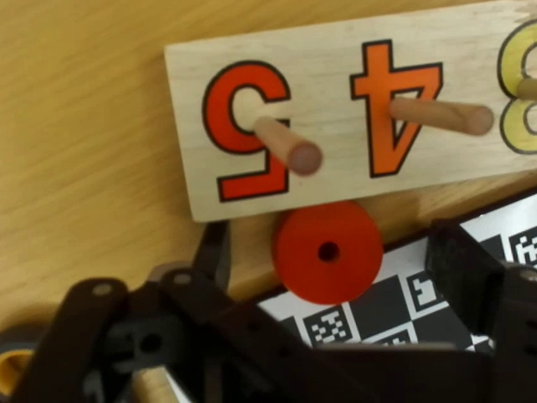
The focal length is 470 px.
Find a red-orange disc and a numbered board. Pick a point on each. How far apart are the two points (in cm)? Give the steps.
Red-orange disc: at (327, 274), depth: about 15.3 cm
Numbered board: at (322, 90), depth: about 13.6 cm
Offset in the image plane: about 5.7 cm
Depth offset = 15.3 - 13.6 = 1.7 cm
Straight-line distance = sqrt(offset in the image plane^2 + depth offset^2) = sqrt(5.7^2 + 1.7^2) = 5.9 cm
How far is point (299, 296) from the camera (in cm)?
15.5
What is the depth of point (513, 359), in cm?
8.3
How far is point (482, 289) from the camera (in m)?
0.133
